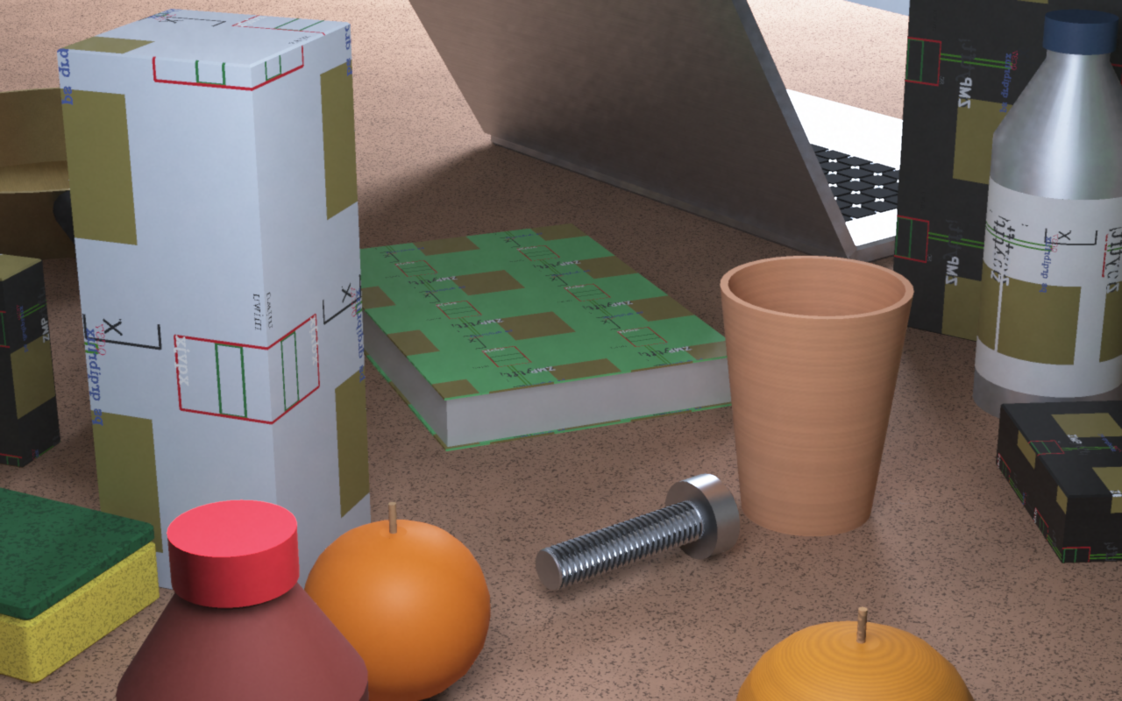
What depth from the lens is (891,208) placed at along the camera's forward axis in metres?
1.119

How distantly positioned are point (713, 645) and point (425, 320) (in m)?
0.285

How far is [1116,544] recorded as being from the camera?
2.420ft

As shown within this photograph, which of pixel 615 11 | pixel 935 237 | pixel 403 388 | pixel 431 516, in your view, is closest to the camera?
pixel 431 516

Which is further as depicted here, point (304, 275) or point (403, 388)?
point (403, 388)

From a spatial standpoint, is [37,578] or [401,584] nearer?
[401,584]

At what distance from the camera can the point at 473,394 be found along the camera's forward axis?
2.733 feet

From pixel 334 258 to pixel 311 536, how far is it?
0.102m

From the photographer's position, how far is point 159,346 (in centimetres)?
68.5

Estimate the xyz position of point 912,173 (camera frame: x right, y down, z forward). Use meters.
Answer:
(0.169, -0.085, 0.949)

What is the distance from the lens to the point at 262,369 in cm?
67.3

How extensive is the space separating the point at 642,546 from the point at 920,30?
0.333 m

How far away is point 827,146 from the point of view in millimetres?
1247

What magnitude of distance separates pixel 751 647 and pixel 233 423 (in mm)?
195

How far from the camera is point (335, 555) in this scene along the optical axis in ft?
2.079

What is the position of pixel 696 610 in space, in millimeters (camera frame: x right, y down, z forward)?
(48, 93, 706)

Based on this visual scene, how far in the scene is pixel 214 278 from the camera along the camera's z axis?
66.8 cm
